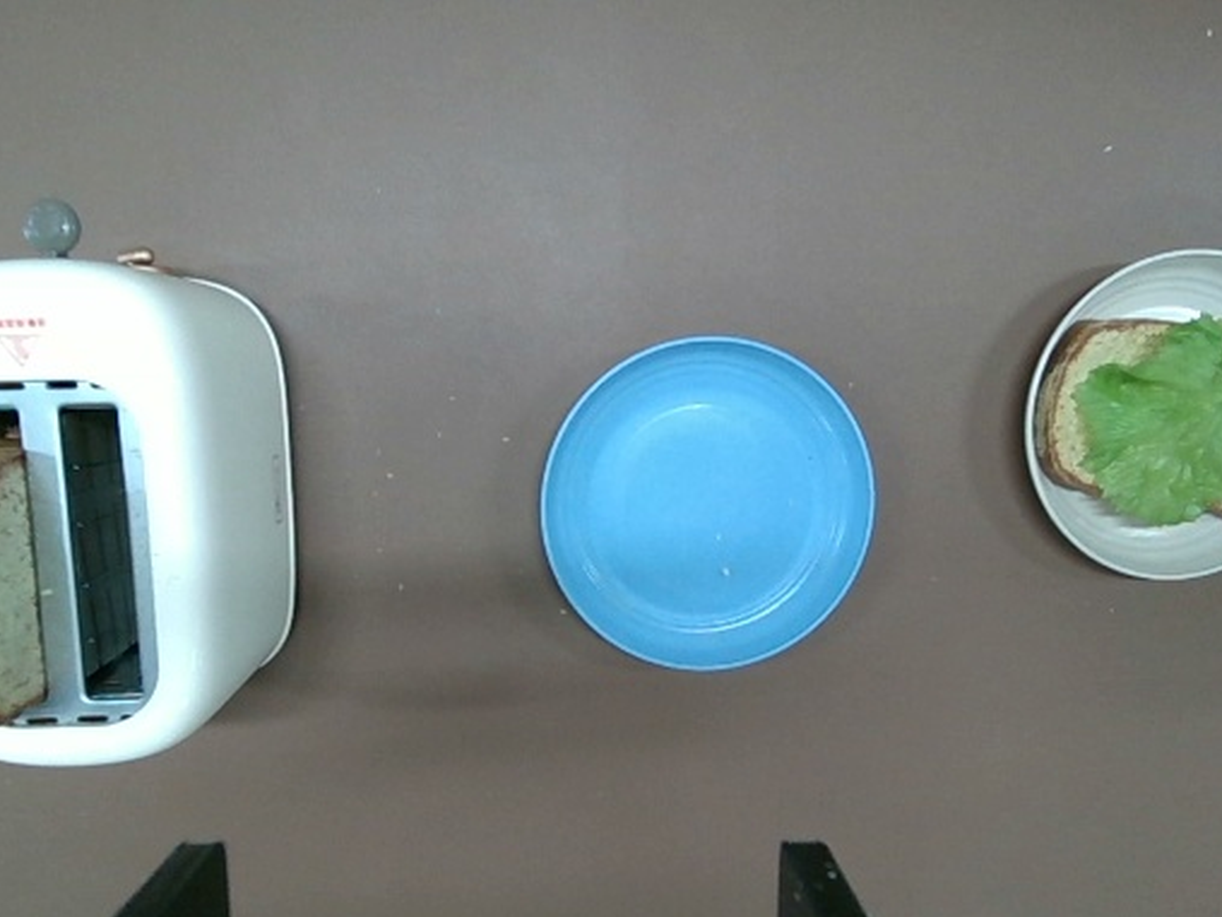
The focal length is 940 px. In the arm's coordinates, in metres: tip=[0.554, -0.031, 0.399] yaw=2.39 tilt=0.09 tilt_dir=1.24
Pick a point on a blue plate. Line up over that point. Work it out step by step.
Blue plate: pixel (710, 472)
Where the gripper would land: (524, 496)
Gap right in the image ≈ 0.113 m
Gap up in the image ≈ 0.012 m
Image right, in the arm's axes = (cos(yaw), sin(yaw)) = (cos(2.39), sin(2.39)) = (-0.731, 0.683)
Image up, in the arm's axes = (-sin(yaw), cos(yaw)) = (-0.683, -0.731)
Move = gap right * image right + gap up * image up = 0.113 * (-0.731, 0.683) + 0.012 * (-0.683, -0.731) = (-0.091, 0.068) m
Goal = tip + move = (0.554, -0.031) + (-0.091, 0.068) = (0.463, 0.037) m
Distance to move = sqrt((-0.091)^2 + 0.068^2) = 0.114 m
Lined up before the move (within 0.02 m)? 0.114 >= 0.02, so no
